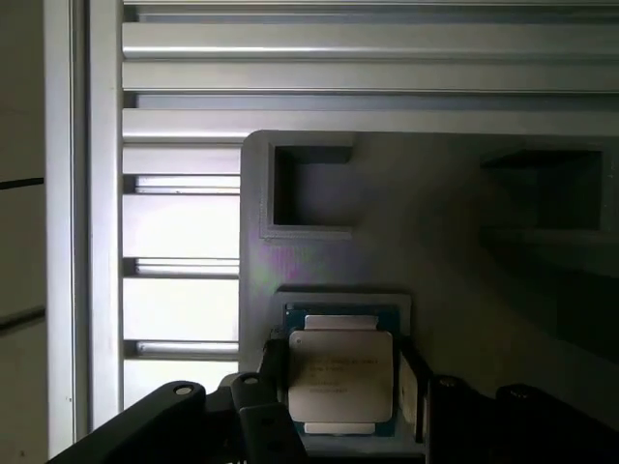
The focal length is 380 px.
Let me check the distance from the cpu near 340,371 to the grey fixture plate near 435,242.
2.8 in
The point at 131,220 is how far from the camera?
7.1 in
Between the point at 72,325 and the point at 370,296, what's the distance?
5.6 in
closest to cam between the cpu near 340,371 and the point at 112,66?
the cpu near 340,371
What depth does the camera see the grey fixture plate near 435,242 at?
6.8 in
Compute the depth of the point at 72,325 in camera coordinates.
7.1 in
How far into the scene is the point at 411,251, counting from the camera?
6.8 in
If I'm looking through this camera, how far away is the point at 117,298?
7.1 in
